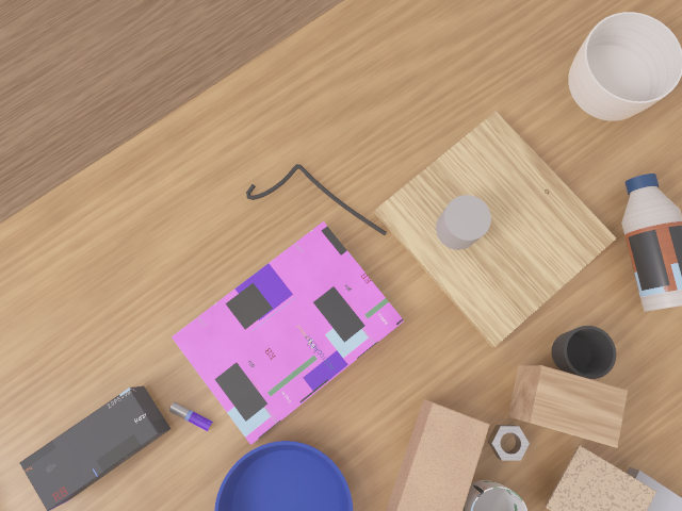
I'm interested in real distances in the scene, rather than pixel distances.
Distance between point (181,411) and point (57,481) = 0.12 m
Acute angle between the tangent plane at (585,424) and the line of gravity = 90 degrees
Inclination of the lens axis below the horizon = 79 degrees
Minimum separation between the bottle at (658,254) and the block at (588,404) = 0.09 m
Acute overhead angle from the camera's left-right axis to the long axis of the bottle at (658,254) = 81 degrees
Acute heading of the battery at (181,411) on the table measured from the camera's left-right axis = 27 degrees
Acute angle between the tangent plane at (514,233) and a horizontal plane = 0 degrees
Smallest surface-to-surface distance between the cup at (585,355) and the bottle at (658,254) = 0.06 m
